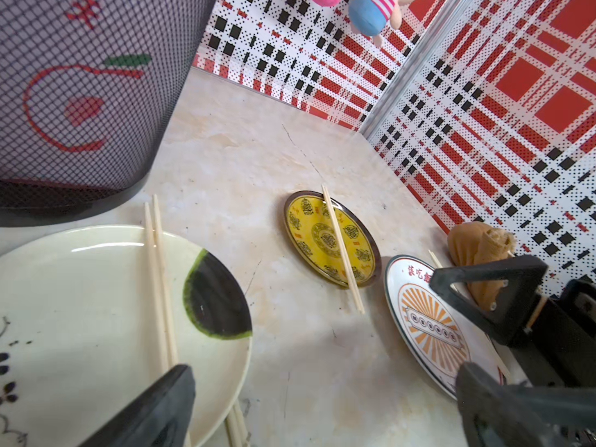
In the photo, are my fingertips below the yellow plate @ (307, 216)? Yes.
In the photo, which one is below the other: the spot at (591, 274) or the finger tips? The finger tips.
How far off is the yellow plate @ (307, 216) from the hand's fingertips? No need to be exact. 284 millimeters.
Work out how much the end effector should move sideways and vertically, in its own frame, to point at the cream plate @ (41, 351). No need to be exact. Left 148 millimeters, then down 35 millimeters.
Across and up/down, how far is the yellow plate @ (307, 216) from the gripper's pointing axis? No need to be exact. Left 22 millimeters, then down 75 millimeters.
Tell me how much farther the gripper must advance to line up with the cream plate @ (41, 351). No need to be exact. 39 millimeters.
